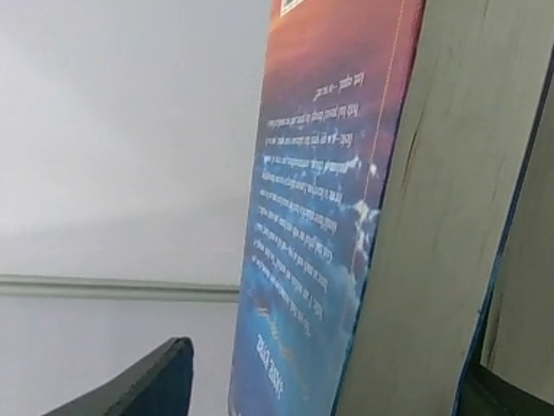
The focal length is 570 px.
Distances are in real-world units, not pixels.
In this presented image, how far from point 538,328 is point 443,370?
0.165ft

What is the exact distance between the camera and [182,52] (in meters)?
0.437

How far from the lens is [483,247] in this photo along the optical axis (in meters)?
0.097

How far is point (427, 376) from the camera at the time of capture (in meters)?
0.100

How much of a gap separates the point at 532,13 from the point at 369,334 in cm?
5.9

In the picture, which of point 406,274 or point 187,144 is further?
point 187,144

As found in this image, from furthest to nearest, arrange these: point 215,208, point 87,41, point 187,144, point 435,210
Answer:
point 215,208, point 187,144, point 87,41, point 435,210

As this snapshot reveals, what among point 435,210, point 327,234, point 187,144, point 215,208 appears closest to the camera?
point 435,210

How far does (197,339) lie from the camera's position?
1.045 meters

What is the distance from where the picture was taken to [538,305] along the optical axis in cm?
13.5

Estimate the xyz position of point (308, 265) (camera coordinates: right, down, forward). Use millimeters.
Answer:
(8, 14, 137)

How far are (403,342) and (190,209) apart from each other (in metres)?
0.646

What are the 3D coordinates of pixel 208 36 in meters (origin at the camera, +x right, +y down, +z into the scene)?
(-0.048, -0.120, 0.420)

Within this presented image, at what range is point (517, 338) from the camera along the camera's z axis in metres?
0.135

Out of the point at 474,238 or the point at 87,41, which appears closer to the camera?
the point at 474,238

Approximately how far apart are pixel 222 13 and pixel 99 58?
0.104 meters

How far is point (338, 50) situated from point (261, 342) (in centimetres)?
9.3

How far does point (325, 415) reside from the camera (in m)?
0.104

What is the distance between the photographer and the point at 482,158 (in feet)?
0.312

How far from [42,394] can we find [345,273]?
961 millimetres

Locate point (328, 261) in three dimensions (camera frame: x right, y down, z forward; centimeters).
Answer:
(1.1, 1.2, 12.0)

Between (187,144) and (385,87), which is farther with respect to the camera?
(187,144)

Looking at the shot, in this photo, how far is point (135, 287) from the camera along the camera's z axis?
102.7cm
